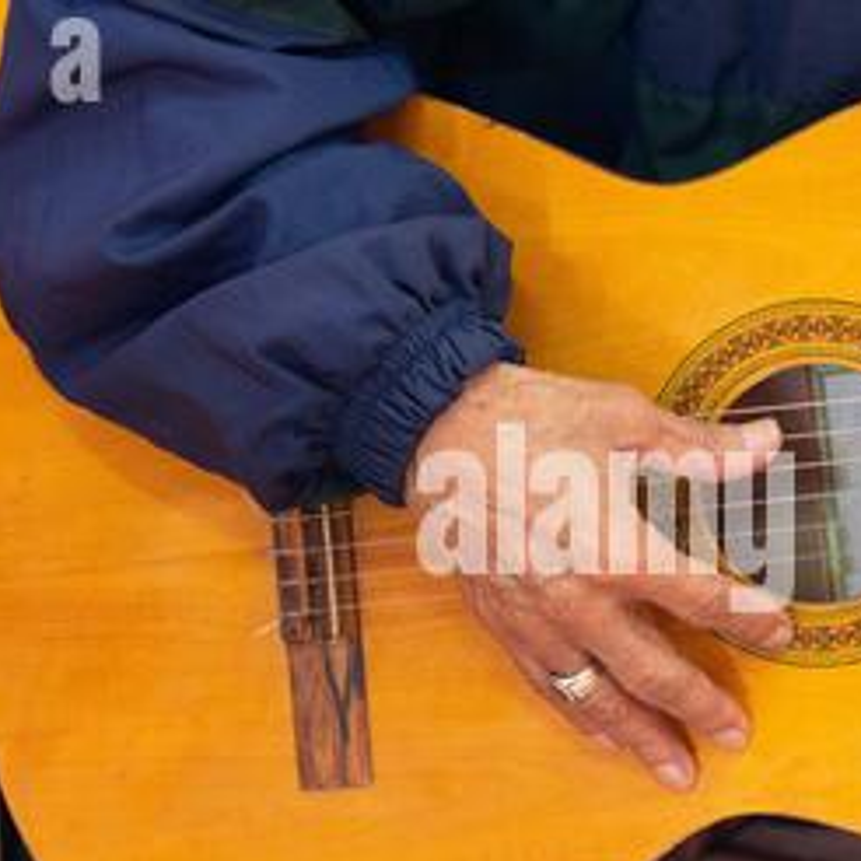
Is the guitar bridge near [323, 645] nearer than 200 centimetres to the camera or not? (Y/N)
Y

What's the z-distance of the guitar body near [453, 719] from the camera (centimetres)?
130.0 centimetres

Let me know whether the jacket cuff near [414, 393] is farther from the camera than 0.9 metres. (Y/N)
Y

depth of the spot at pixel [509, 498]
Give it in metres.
1.246 metres

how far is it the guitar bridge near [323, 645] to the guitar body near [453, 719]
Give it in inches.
2.3 inches

